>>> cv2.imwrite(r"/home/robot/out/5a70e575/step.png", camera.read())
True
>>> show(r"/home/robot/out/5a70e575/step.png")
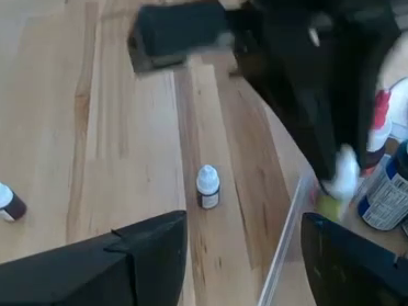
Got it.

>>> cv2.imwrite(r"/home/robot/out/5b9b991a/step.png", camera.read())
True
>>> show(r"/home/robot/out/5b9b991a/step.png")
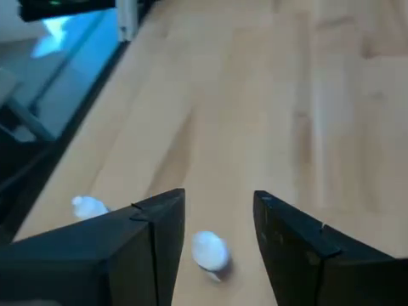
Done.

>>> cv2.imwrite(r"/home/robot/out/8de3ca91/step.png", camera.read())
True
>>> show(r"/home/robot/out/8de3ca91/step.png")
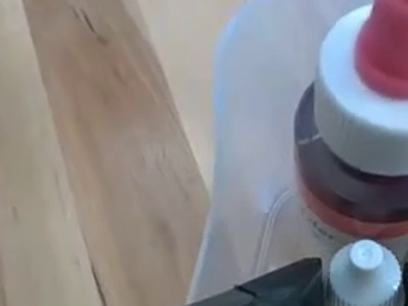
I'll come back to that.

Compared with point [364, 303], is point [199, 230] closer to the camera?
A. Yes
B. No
B.
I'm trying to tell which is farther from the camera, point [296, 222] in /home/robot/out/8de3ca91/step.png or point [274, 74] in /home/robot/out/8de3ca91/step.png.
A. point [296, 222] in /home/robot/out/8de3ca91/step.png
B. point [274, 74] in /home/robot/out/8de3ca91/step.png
B.
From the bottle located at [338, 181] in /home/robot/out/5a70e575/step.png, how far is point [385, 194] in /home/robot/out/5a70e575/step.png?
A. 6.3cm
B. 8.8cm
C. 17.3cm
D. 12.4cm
B.
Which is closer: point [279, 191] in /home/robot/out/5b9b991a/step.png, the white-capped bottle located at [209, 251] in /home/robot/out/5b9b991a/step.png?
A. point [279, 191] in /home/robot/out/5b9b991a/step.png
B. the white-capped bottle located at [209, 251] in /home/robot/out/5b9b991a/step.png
B.
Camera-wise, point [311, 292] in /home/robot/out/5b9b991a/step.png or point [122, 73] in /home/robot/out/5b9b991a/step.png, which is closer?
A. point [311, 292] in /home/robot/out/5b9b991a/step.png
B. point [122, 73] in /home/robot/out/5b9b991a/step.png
A.
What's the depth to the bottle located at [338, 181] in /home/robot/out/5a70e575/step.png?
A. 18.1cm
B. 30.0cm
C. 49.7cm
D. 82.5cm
A.
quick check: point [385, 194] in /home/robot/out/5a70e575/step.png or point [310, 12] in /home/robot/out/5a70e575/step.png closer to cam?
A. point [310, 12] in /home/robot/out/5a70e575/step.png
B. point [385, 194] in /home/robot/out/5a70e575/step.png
A.
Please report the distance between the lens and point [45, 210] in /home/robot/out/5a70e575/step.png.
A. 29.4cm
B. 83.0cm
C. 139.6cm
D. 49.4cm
A.
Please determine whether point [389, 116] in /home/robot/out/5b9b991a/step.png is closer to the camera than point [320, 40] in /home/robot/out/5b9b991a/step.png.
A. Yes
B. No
A.
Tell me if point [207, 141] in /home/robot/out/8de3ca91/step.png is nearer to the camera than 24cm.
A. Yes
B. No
A.
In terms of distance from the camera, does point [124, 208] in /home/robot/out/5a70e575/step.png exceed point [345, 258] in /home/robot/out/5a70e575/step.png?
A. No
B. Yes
B.
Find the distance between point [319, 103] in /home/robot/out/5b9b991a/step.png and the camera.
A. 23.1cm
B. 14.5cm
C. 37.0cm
A.
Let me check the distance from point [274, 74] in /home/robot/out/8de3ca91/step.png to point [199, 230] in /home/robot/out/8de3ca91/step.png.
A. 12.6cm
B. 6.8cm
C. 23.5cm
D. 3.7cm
B.
